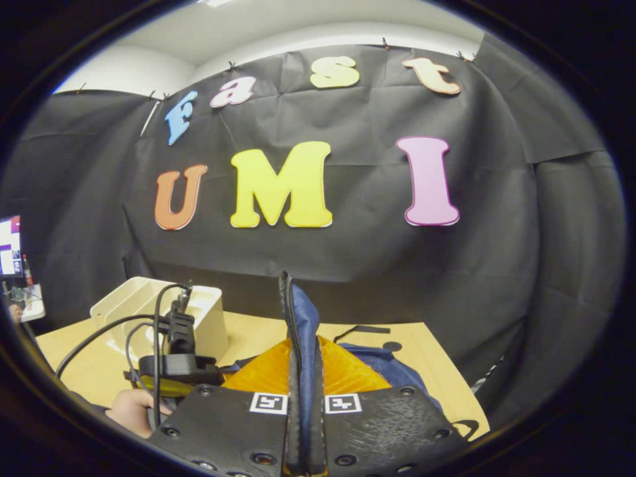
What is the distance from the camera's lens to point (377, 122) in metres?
0.602

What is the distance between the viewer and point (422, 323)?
63.9 cm

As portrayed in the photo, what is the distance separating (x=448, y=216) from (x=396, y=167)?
0.213m

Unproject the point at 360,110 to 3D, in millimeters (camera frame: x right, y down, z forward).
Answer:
(151, -500, 619)

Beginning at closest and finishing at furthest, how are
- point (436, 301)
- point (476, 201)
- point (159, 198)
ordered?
1. point (476, 201)
2. point (436, 301)
3. point (159, 198)

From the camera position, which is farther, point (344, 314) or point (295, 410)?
point (344, 314)

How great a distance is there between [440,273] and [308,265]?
1.309ft

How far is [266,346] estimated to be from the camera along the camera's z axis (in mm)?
517

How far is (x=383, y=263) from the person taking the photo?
59.2 cm

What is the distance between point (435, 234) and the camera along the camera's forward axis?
0.546 metres

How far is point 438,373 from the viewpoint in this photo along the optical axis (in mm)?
366

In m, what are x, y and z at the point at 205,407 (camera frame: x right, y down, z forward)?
(-0.039, 0.066, 0.045)

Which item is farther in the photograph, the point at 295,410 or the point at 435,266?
the point at 435,266

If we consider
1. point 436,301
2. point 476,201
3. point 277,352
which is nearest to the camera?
point 277,352

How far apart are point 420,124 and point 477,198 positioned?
31.3 cm

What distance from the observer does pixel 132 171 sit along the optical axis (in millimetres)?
857

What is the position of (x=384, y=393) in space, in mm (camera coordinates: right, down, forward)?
(28, 67, 61)

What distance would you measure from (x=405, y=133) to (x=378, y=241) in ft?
1.319

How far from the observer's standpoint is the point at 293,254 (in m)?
0.655

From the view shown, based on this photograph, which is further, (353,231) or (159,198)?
(159,198)

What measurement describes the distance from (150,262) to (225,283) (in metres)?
0.472

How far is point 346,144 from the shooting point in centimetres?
62.2

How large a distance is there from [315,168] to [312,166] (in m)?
0.014
